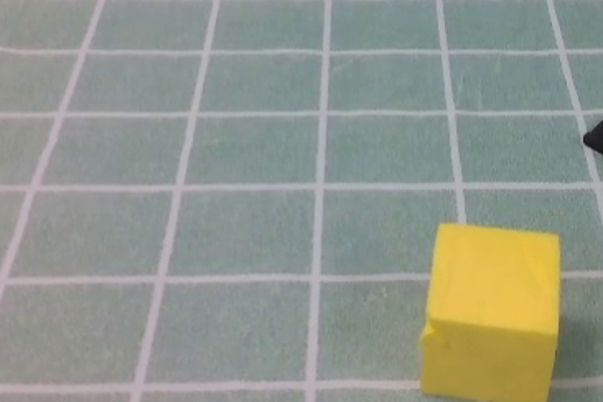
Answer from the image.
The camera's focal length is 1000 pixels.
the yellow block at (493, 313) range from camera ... 0.26 meters
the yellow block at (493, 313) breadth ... 0.03 meters
